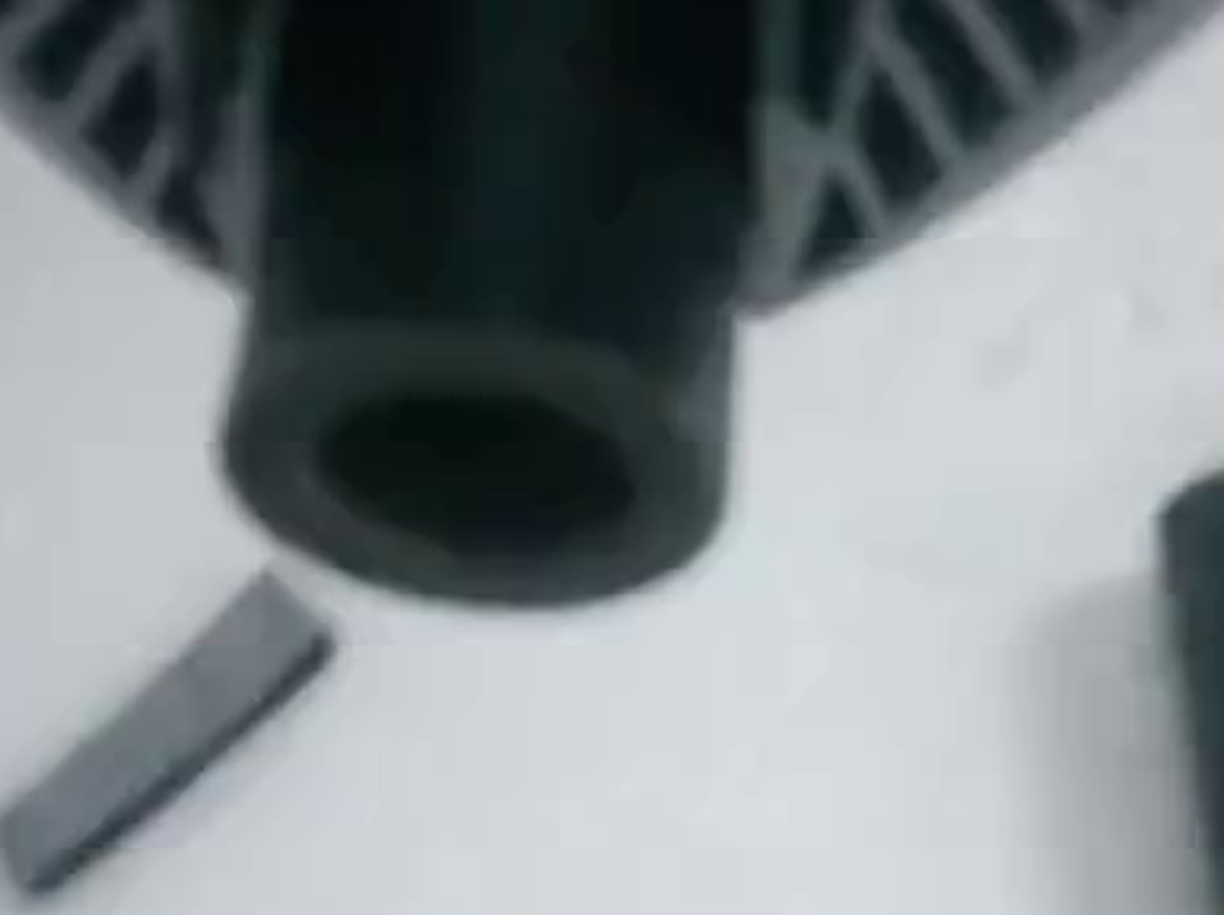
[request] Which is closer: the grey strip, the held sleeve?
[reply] held sleeve
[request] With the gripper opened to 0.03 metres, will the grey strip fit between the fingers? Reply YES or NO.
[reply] YES
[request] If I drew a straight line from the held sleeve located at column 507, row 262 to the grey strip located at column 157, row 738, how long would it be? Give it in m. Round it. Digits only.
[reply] 0.13
